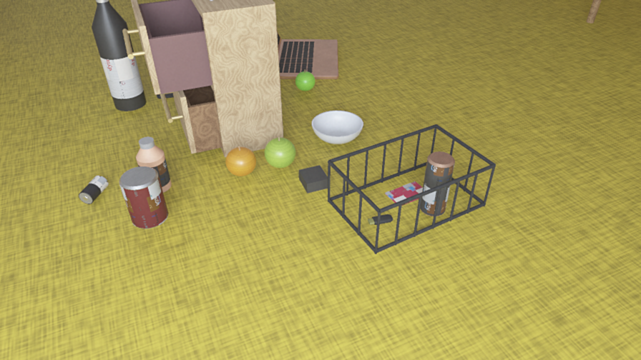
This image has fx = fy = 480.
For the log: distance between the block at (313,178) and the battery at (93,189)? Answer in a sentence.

I get 47.7 cm.

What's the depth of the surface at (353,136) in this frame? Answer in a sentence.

The depth is 119.6 cm.

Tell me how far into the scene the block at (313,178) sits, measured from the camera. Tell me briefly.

107.4 cm or so.

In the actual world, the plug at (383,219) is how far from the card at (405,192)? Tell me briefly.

Roughly 11.6 cm.

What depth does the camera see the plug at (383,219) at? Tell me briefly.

Around 99.0 cm.

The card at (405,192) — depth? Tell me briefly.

Somewhere near 107.5 cm.

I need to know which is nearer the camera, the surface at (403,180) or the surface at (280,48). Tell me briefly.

Going with the surface at (403,180).

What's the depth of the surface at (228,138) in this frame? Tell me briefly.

Roughly 116.3 cm from the viewpoint.

